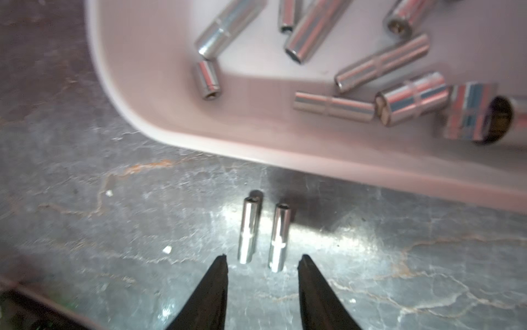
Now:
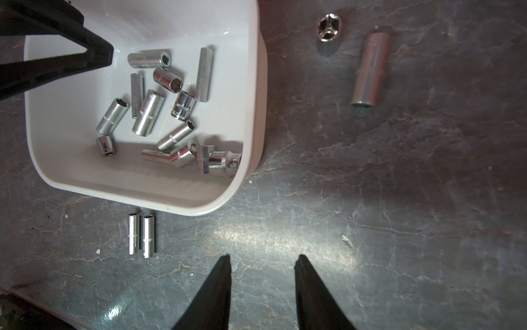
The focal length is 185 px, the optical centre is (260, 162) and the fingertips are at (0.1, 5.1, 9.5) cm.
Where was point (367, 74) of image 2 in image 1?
out of view
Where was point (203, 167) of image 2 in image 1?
[462, 126]
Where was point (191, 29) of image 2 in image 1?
out of view
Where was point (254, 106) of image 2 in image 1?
out of view
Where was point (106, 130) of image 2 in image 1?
[212, 49]
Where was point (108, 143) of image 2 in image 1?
[209, 76]
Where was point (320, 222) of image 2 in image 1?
out of view
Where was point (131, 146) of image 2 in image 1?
[256, 85]
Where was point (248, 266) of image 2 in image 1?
[482, 301]
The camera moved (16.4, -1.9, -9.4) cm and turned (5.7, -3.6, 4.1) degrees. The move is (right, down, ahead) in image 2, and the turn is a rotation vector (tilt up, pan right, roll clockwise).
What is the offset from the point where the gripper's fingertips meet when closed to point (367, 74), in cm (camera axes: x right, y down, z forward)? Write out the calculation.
Match in image 1: out of view, so can't triangulate
Estimated depth ≈ 13.3 cm
Right of the camera ≈ 7.8 cm
Down from the camera ≈ -5.9 cm
From the fingertips = (right, down, depth) - fingertips = (7.8, -5.9, 13.3) - (0.1, 5.1, 9.5) = (7.7, -11.0, 3.8) cm
Between the fingers? no
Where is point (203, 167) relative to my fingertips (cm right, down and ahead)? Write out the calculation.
Match in image 1: (462, 126)
Lens distortion: small
Corrected for the turn = (462, 126) rotated by (-5.7, 3.6, -4.1) degrees = (482, 127)
Disparity in x = 482 - 203 = 279 px
Pixels from centre = 482 - 260 = 222 px
Depth = (focal length * move right - pixels from centre * move ahead) / disparity = (185 * 16.4 - 222 * (-9.4)) / 279 = (3034 - (-2086.8)) / 279 = 5120.8 / 279 = 18.4 cm
Right of the camera = (x - centre x) * depth / focal length = (203 - 260) * 18.4 / 185 = -5.7 cm
Down from the camera = (y - centre y) * depth / focal length = (167 - 162) * 18.4 / 185 = 0.5 cm
From the fingertips = (right, down, depth) - fingertips = (-5.7, 0.5, 18.4) - (0.1, 5.1, 9.5) = (-5.8, -4.6, 8.9) cm
Between the fingers? no
